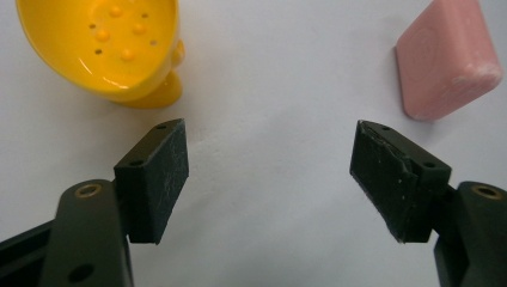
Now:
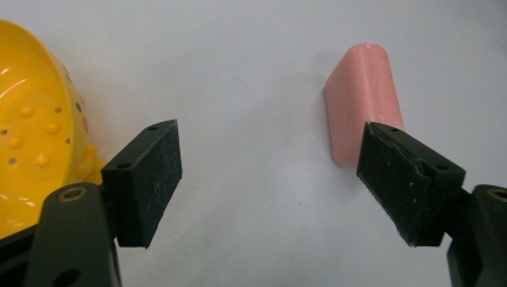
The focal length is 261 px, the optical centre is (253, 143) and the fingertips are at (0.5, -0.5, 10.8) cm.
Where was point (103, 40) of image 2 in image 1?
out of view
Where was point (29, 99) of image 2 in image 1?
[118, 2]
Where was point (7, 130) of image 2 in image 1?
[96, 25]
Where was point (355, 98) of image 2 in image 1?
[445, 39]
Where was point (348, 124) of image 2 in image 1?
[432, 68]
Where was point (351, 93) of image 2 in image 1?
[440, 35]
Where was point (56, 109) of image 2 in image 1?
[143, 14]
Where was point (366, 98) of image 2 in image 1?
[459, 39]
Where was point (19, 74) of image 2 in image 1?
out of view
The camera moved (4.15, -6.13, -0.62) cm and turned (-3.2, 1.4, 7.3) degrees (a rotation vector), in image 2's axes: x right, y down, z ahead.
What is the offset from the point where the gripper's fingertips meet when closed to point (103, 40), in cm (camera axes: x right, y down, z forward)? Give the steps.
Same point in image 1: out of view, so can't triangulate
Depth ≈ 21.7 cm
Right of the camera ≈ -12.7 cm
Down from the camera ≈ -8.7 cm
From the fingertips = (right, down, depth) - fingertips = (-12.7, -8.7, 21.7) - (0.5, -0.5, 10.8) = (-13.2, -8.2, 10.9) cm
Between the fingers? no
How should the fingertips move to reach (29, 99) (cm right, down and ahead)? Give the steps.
Same point in image 1: (118, 2)
Lens distortion: small
Corrected for the turn = (118, 2) rotated by (3.2, -1.4, -7.3) degrees = (87, 0)
Disparity in y = 0 - 99 = -99 px
Pixels from centre = 0 - 143 = -143 px
Depth = (focal length × move down - pixels from centre × move ahead) / disparity = (261 × (-6.13) - (-143) × (-0.62)) / (-99) = (-1599.93 - 88.66) / (-99) = -1688.59 / (-99) = 17.1 cm
Right of the camera ≈ -14.9 cm
Down from the camera ≈ -2.9 cm
From the fingertips = (right, down, depth) - fingertips = (-14.9, -2.9, 17.1) - (0.5, -0.5, 10.8) = (-15.4, -2.4, 6.3) cm
Between the fingers? no
